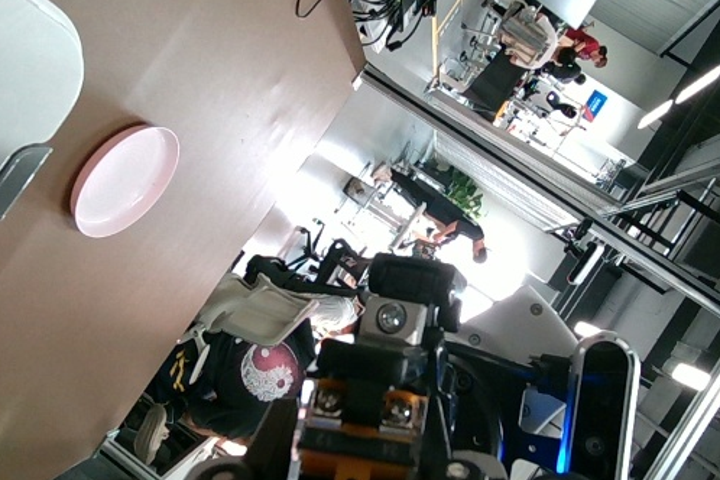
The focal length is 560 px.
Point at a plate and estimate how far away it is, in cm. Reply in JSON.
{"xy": [127, 174], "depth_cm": 82.8}
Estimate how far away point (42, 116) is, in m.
0.40
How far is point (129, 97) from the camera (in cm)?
73.6
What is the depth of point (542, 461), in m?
0.31
